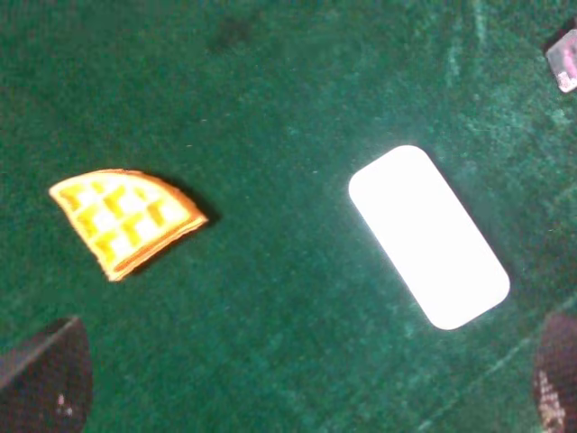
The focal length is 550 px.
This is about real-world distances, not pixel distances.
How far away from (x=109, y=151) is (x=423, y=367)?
296 mm

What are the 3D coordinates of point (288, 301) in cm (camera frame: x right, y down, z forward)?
(0.0, 6.7, 42.2)

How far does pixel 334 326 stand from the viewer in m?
0.418

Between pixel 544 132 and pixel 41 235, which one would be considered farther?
pixel 41 235

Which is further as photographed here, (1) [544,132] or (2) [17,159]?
(2) [17,159]

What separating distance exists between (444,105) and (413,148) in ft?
0.130

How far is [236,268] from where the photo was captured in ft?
1.403

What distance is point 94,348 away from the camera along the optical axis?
1.431 feet

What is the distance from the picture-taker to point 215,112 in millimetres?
435

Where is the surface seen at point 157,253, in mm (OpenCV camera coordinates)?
(-103, 31, 435)

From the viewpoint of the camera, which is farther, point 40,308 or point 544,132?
point 40,308

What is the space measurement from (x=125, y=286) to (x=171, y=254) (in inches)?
1.75

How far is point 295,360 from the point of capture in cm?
42.0

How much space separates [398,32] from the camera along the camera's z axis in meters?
0.424

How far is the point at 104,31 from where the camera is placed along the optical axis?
446 millimetres

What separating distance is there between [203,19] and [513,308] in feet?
1.065

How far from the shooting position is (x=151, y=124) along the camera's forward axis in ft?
1.442

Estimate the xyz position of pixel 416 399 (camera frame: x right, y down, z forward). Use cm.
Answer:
(9.5, 13.7, 40.9)

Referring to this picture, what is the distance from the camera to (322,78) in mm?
428

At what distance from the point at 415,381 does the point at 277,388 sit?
0.104 metres

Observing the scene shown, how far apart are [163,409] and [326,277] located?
16.3 centimetres
